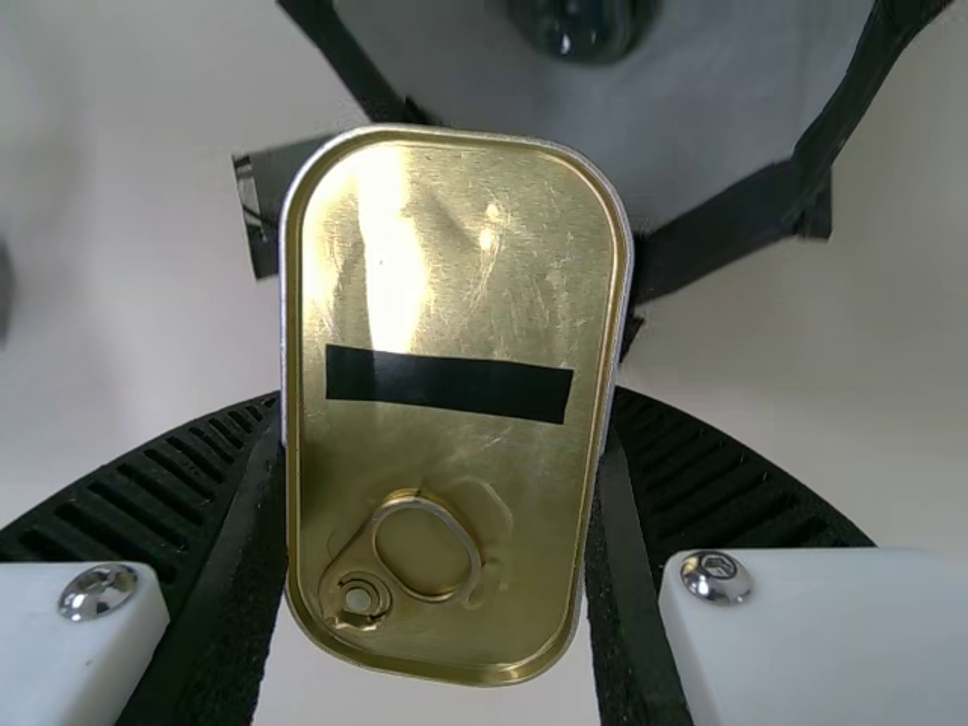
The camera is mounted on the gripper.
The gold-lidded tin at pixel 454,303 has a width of 5.3 cm.
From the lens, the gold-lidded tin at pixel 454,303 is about 9.5 cm away.
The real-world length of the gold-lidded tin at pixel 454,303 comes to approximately 9.3 cm.
